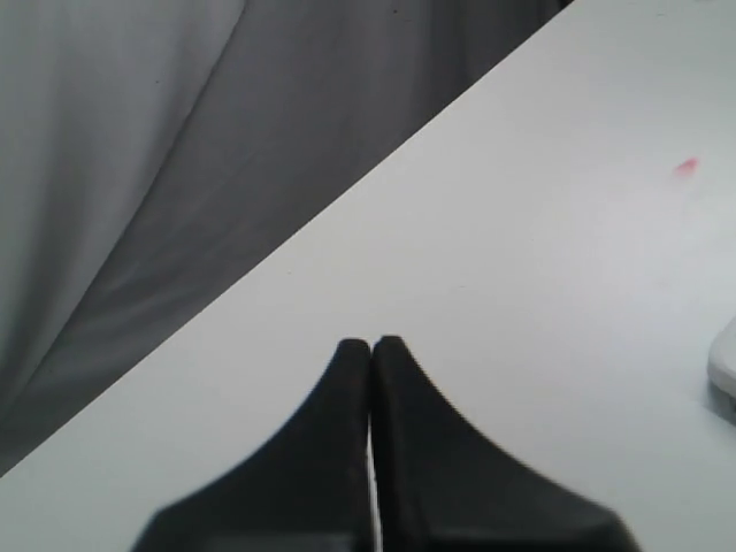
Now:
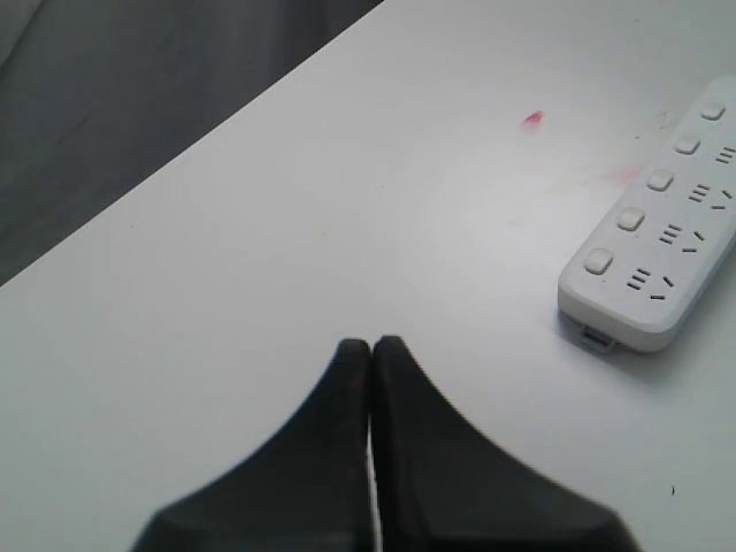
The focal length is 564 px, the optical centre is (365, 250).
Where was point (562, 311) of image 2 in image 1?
[714, 383]
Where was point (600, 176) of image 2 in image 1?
out of view
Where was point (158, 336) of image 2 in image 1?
[313, 373]
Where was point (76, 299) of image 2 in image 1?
[246, 333]
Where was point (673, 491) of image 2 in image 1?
out of view
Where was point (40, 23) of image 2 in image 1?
[217, 79]
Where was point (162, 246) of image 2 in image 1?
[317, 288]
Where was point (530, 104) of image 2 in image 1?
[683, 150]
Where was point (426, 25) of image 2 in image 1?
[570, 65]
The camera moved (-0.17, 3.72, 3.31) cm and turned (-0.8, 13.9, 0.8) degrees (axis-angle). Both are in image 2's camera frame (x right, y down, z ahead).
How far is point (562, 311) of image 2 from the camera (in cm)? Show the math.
Same point in image 1: (714, 383)
Lens distortion: small
Corrected for the turn = (714, 383) rotated by (0.8, -13.9, -0.8) degrees = (547, 358)
Shift in y = 358 − 311 = 47 px
Pixels from centre = 358 − 250 = 108 px
Depth = (focal length × move down − pixels from centre × move ahead) ÷ shift = (564 × 3.72 − 108 × 3.31) ÷ 47 = (2098.08 − 357.48) ÷ 47 = 1740.6 ÷ 47 = 37.0 cm
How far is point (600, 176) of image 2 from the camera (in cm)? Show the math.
Same point in image 1: out of view, so can't triangulate
Estimated depth ≈ 46.3 cm
